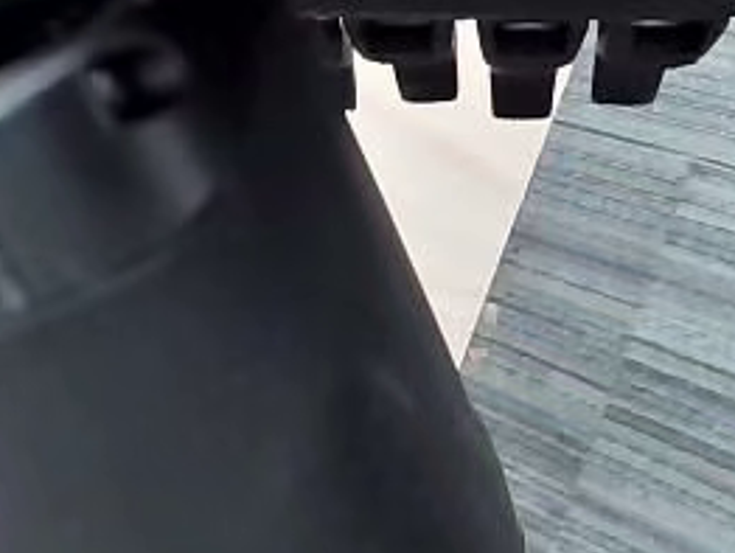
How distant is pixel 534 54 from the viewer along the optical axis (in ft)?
0.389

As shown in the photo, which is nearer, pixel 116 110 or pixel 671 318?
pixel 116 110

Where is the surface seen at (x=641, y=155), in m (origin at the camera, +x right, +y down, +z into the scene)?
(0.206, -0.091, 0.613)

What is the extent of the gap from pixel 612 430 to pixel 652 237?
14.4cm

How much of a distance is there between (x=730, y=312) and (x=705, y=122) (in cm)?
14.0

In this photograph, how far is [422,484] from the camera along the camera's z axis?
0.217 feet

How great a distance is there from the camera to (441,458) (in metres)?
0.068

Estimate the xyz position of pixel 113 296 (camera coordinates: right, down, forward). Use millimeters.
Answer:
(-15, 1, 53)

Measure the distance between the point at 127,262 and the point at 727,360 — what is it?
1.916 ft

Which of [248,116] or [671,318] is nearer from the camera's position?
[248,116]

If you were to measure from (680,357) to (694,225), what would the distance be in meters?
0.095

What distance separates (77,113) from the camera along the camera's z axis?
0.049 meters

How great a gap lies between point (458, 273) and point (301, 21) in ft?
1.857

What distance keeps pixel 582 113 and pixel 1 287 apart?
2.072 ft

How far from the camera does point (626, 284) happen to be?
611 mm

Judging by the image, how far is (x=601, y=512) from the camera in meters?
0.608

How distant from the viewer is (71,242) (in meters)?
0.051

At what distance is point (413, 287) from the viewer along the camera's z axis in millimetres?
69

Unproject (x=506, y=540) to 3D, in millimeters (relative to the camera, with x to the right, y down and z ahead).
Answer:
(12, 23, 75)

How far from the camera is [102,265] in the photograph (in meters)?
0.052

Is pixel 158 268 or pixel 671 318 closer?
pixel 158 268
